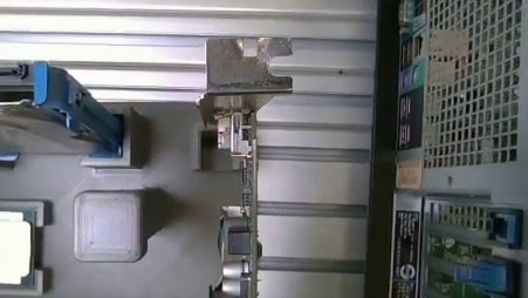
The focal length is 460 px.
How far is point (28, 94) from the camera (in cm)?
17.1
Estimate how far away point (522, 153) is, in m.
0.17
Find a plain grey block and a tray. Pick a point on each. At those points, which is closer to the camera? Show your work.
Plain grey block: pixel (108, 228), depth ≈ 18.1 cm
Tray: pixel (164, 275), depth ≈ 31.7 cm
Compare the depths: 18.1 < 31.7
Closer to the camera: plain grey block
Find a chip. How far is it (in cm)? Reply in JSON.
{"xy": [4, 245], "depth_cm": 30.6}
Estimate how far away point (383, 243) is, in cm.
30.1
